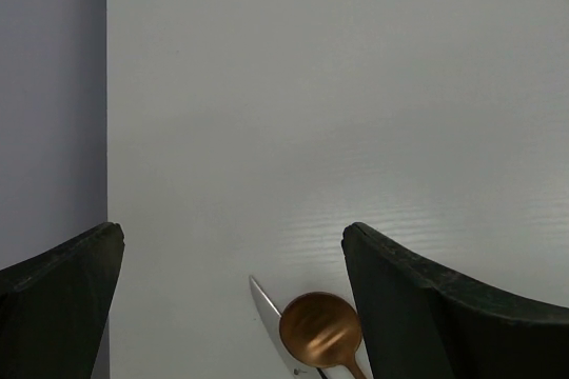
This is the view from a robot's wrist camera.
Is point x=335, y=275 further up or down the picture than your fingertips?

Down.

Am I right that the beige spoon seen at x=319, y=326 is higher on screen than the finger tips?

No.

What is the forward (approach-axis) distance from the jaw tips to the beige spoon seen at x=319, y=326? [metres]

Approximately 0.006 m.

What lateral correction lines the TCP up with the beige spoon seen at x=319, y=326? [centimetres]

4.9 cm to the right.

